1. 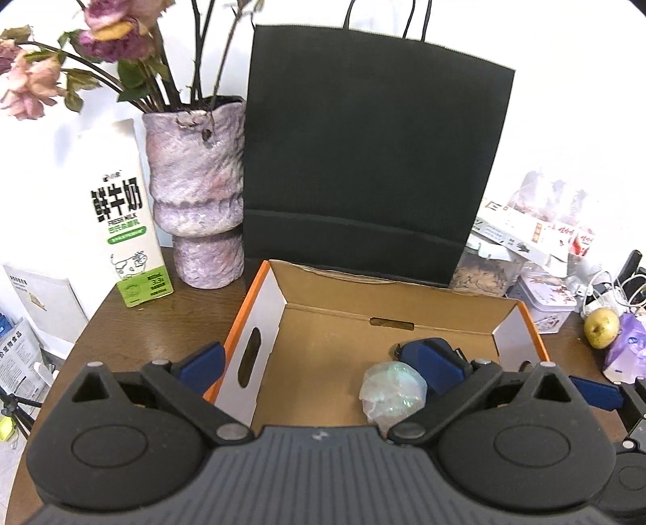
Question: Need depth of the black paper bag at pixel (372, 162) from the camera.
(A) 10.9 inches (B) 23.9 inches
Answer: A

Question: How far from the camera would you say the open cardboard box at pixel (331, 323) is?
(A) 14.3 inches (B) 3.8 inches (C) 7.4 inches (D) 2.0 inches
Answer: A

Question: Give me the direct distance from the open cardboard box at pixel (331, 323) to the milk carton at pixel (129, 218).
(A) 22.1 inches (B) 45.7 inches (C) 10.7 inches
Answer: C

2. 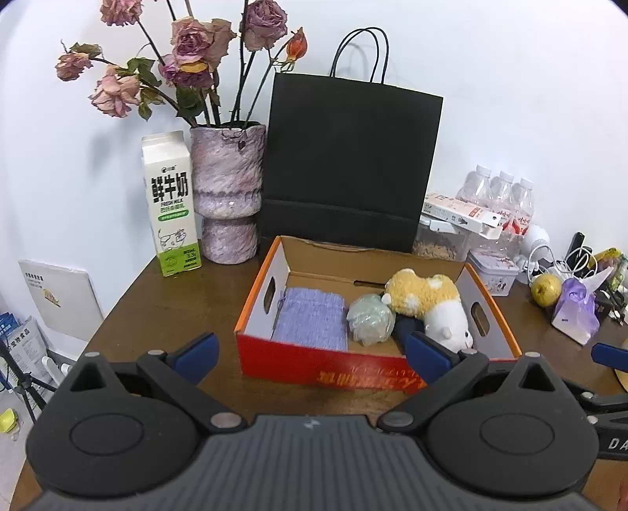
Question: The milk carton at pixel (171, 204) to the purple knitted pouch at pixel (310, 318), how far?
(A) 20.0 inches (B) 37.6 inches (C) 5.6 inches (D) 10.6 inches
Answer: D

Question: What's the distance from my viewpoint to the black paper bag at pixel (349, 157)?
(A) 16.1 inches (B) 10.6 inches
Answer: A

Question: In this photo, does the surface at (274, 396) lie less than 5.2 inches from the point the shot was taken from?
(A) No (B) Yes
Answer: A

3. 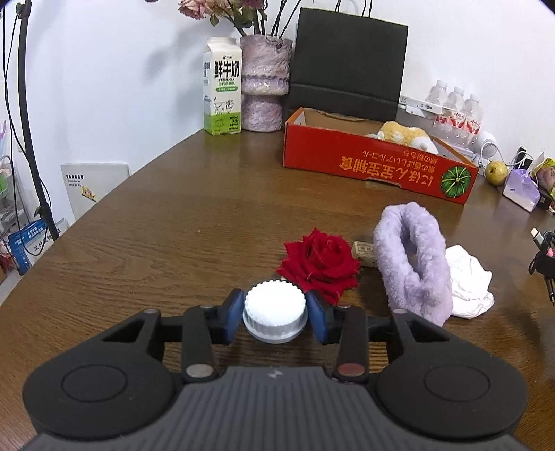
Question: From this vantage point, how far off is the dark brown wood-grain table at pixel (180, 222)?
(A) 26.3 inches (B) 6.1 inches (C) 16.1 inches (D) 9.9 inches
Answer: D

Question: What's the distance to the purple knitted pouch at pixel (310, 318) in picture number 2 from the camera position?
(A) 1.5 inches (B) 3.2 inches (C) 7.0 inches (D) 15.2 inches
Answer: D

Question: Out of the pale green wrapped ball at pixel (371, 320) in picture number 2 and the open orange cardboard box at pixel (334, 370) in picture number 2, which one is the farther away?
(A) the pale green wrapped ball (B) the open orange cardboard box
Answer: A

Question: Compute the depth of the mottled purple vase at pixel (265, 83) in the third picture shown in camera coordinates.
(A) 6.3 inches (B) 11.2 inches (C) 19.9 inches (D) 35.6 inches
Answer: C

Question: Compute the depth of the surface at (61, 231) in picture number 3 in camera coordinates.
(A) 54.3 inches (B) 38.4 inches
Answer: B

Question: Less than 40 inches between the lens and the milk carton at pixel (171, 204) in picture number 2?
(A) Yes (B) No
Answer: A

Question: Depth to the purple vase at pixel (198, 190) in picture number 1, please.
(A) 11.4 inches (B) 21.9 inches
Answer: A

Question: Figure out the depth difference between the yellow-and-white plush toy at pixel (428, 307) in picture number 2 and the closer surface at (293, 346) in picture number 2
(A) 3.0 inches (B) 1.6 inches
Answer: A

